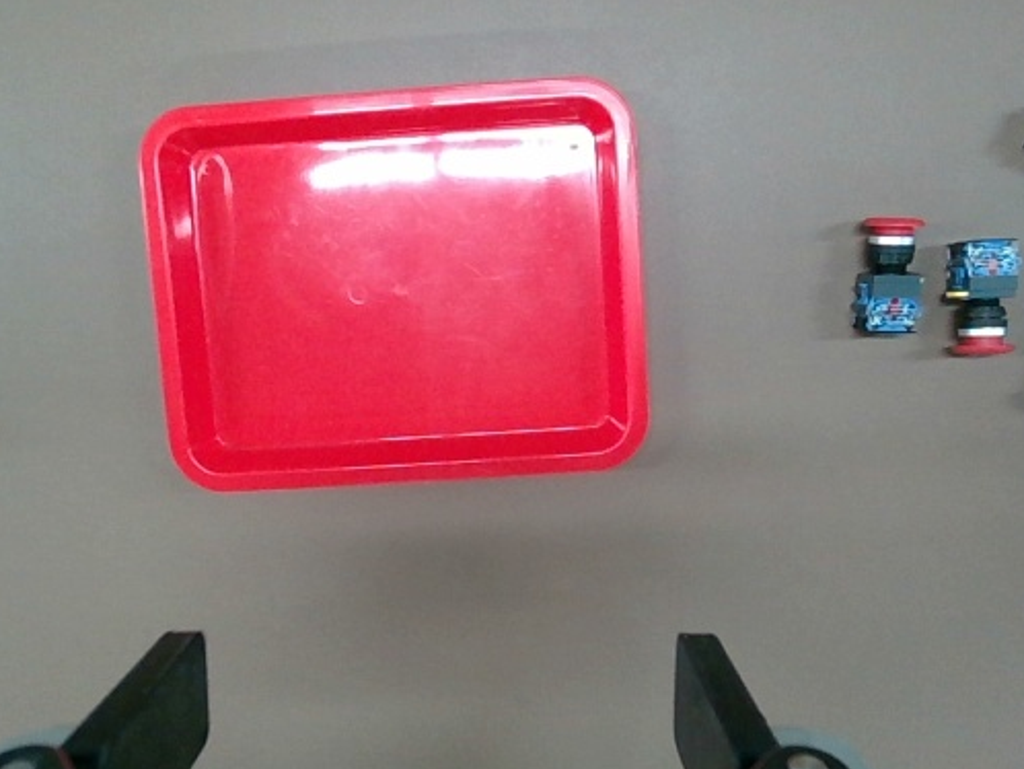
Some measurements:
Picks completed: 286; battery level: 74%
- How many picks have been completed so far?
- So far, 286 picks have been completed.
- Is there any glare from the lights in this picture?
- Yes, bright white reflections show on the upper part of the shiny red surface.
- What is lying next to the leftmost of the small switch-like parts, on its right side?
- Another similar part with a blue body and a red cap is lying next to it, facing the opposite way.
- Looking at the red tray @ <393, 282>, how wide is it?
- Looks like 33 centimetres.
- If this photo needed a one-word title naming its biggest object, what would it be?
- Tray
